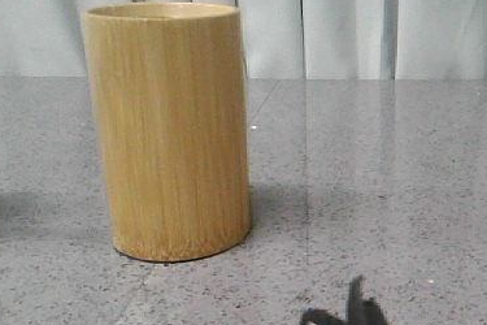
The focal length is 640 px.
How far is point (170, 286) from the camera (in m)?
0.33
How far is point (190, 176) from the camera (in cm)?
33.5
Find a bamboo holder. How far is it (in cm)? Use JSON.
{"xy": [162, 59], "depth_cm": 31.0}
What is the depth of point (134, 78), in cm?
31.4
